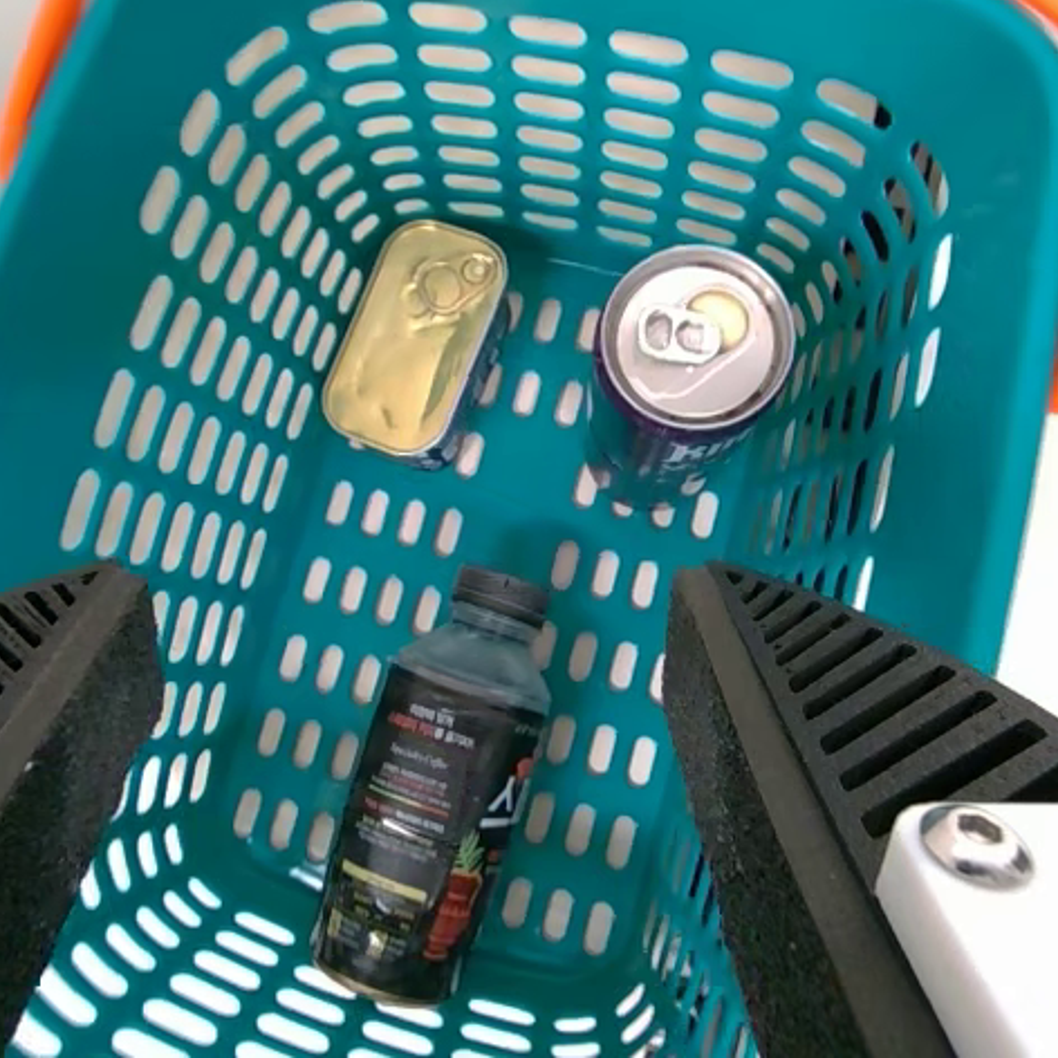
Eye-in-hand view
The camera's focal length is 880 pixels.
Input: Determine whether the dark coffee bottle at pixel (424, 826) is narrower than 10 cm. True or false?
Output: True.
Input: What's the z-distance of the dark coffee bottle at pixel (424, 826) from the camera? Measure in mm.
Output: Its depth is about 318 mm.
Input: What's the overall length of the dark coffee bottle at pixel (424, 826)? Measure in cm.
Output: I'd say 16 cm.
